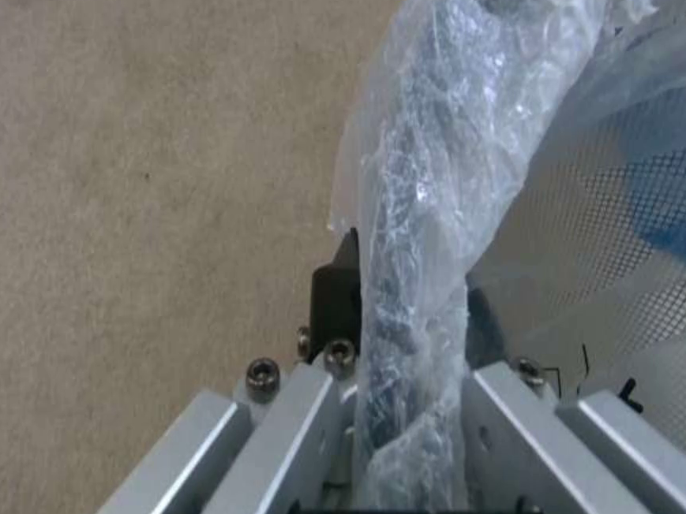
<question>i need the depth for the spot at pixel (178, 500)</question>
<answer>7 centimeters.</answer>
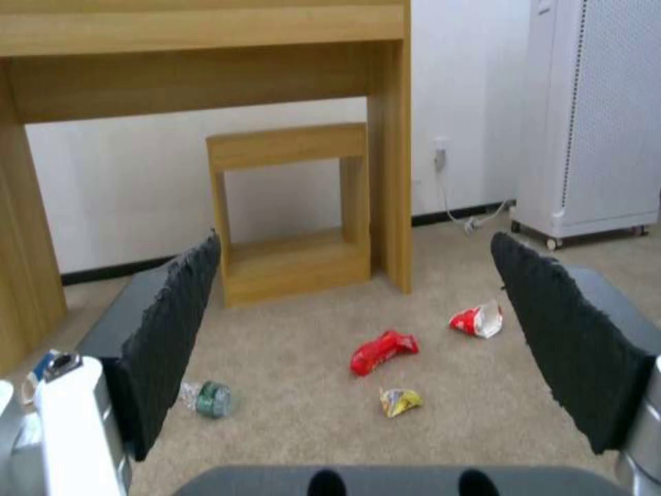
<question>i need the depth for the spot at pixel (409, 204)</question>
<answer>119 centimeters.</answer>
